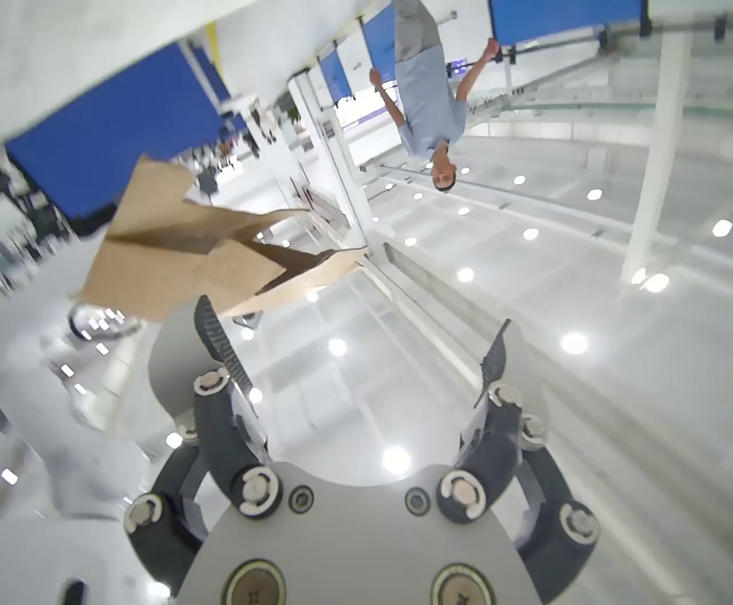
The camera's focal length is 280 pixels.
pixel 341,87 or pixel 374,28 nearer to camera
pixel 374,28

what depth is pixel 583,231 at
approximately 364 cm

Tell me how far into the scene pixel 274,365 sits, measured from the camera.
approximately 698 cm

Between pixel 404,387 and pixel 560,434, which is nearer the lens?
pixel 560,434

I want to know how far pixel 626,140 is from the camera.
approximately 398 cm

How far is pixel 626,140 to pixel 583,231?
approximately 204 cm

How far from pixel 341,87 is pixel 560,434?
approximately 677 cm

